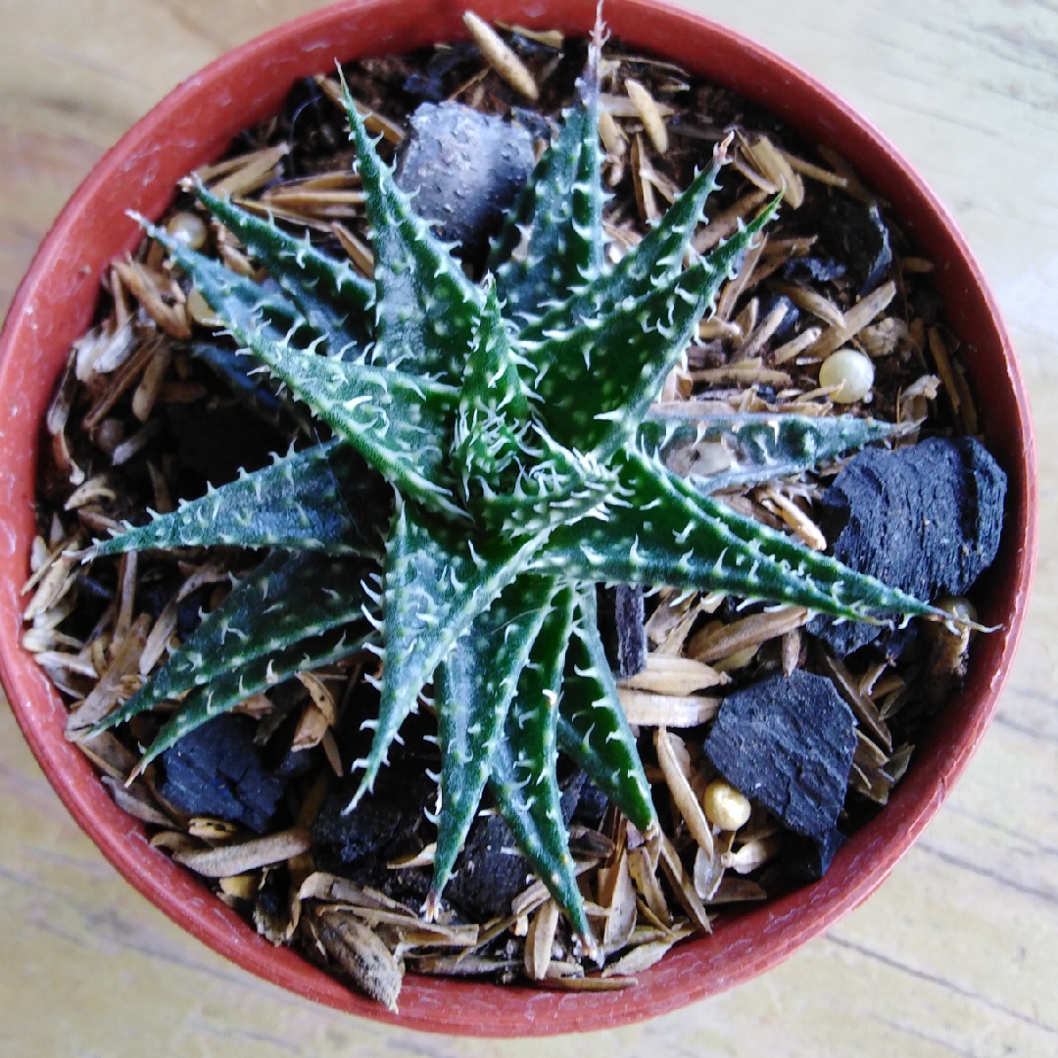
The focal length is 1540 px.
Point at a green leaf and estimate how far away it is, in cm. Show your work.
Position in the image: (713, 553)
Edge pixels: (557, 530), (936, 612)
Apparent size = √((936 − 557)² + (612 − 530)²) = 388 px
True size ≈ 2.7 cm
Distance = focal length × true size ÷ apparent size = 1540 × 2.7 ÷ 388 = 10.7 cm
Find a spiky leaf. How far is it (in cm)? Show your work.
Position in the image: (539, 762)
Edge pixels: (542, 609), (590, 942)
Apparent size = √((590 − 542)² + (942 − 609)²) = 336 px
True size ≈ 2.5 cm
Distance = focal length × true size ÷ apparent size = 1540 × 2.5 ÷ 336 = 11.5 cm
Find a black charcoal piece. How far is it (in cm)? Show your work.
Position in the image: (912, 524)
Edge pixels: (808, 625), (986, 452)
Apparent size = √((986 − 808)² + (625 − 452)²) = 248 px
True size ≈ 2.2 cm
Distance = focal length × true size ÷ apparent size = 1540 × 2.2 ÷ 248 = 13.7 cm
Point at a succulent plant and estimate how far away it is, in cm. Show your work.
Position in the image: (486, 489)
Edge pixels: (428, 908), (594, 44)
Apparent size = √((594 − 428)² + (908 − 44)²) = 880 px
True size ≈ 6.4 cm
Distance = focal length × true size ÷ apparent size = 1540 × 6.4 ÷ 880 = 11.2 cm
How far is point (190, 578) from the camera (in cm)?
13.7
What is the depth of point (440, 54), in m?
0.147
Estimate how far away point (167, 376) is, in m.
0.142
